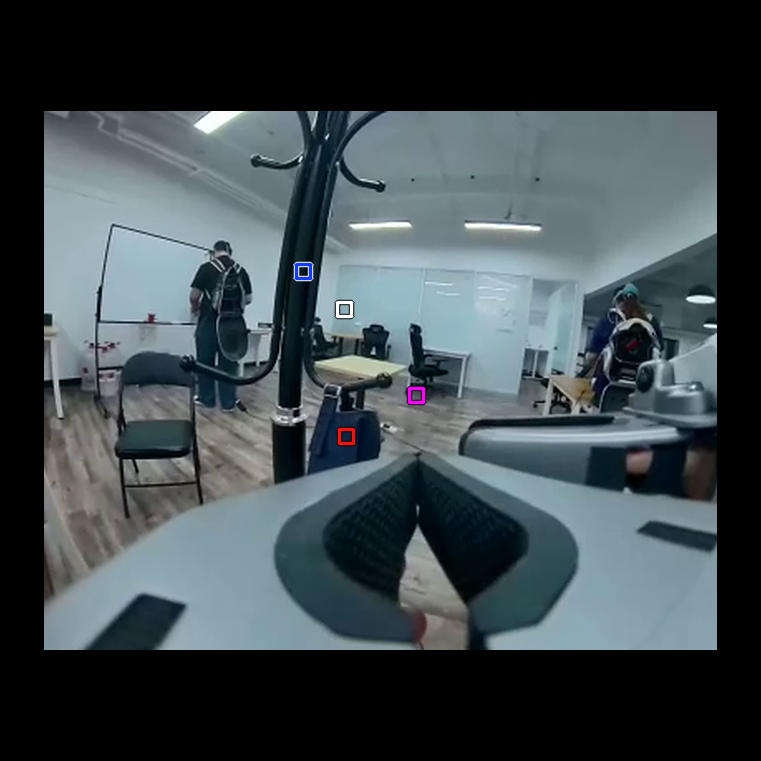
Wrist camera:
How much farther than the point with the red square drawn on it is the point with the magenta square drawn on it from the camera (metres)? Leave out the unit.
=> 3.58
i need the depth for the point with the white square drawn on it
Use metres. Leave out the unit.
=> 5.04
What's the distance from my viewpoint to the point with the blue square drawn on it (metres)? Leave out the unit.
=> 0.29
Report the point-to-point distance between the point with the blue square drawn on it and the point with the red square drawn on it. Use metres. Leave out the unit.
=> 0.22
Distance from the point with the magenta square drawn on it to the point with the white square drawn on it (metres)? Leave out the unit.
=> 2.43
